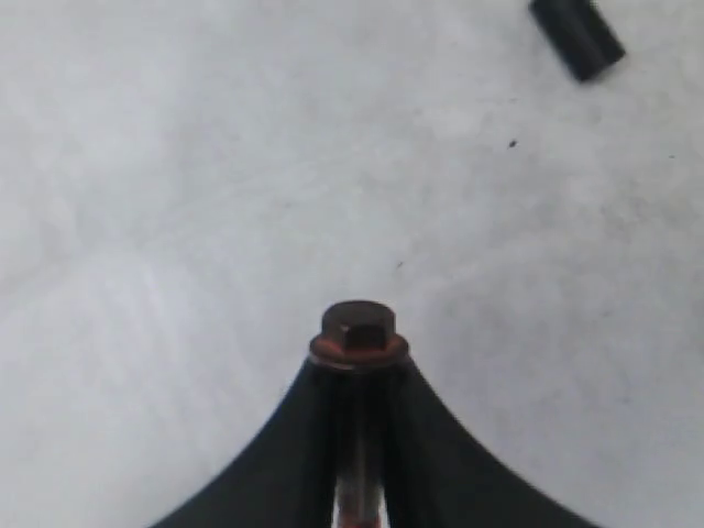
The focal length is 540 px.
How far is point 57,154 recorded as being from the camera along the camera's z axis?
0.216 meters

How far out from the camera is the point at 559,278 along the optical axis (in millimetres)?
228

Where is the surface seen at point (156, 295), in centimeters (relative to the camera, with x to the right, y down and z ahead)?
(-7.8, 2.2, 21.7)

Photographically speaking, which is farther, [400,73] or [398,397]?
[400,73]

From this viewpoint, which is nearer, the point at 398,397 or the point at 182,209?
the point at 398,397

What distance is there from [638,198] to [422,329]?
0.108m

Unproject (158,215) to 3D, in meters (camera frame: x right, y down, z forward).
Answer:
(-0.078, -0.010, 0.219)

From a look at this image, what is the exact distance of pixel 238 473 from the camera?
0.239 ft

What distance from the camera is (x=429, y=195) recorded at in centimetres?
22.6

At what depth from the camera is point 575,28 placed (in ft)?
0.752

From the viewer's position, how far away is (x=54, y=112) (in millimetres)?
216

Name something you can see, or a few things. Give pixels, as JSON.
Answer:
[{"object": "held bolt", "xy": [358, 336]}]

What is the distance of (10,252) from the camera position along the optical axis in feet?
0.687

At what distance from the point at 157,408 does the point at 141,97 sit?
0.403ft

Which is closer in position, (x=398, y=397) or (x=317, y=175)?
(x=398, y=397)

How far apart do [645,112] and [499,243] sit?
3.38 inches

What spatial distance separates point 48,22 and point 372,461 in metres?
0.210

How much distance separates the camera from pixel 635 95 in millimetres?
234
